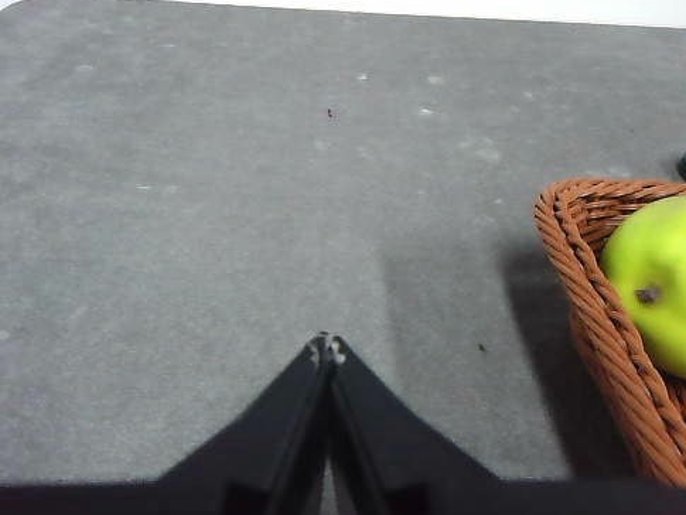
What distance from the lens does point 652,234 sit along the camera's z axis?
246 mm

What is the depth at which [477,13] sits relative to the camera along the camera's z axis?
2.363 ft

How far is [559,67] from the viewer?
607mm

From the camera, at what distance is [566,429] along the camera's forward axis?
265 millimetres

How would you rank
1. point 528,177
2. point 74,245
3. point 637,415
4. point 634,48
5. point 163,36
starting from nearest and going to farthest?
point 637,415 → point 74,245 → point 528,177 → point 163,36 → point 634,48

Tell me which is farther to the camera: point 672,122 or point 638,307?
point 672,122

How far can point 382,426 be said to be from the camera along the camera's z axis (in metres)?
0.094

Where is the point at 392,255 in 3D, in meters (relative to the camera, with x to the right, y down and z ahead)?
(0.027, -0.001, 0.350)

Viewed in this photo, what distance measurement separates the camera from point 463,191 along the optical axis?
16.17 inches

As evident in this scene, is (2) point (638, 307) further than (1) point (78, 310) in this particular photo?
No

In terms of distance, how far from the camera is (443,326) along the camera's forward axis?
30.8cm

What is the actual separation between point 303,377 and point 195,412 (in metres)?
0.161

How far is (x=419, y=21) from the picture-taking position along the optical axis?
698 mm

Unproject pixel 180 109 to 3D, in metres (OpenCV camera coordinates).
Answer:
(-0.124, -0.113, 0.482)

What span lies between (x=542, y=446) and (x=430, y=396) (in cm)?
4.6

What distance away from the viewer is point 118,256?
1.093 feet

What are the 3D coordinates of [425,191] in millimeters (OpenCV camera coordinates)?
(52, -42, 408)

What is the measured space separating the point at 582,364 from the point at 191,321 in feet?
0.585

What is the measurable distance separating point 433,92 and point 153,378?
364mm

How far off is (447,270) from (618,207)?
8.9 cm

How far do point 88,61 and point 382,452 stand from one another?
0.551m

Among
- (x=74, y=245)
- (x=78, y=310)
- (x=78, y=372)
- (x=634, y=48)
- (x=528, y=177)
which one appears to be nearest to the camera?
(x=78, y=372)

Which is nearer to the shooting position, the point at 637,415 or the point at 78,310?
the point at 637,415
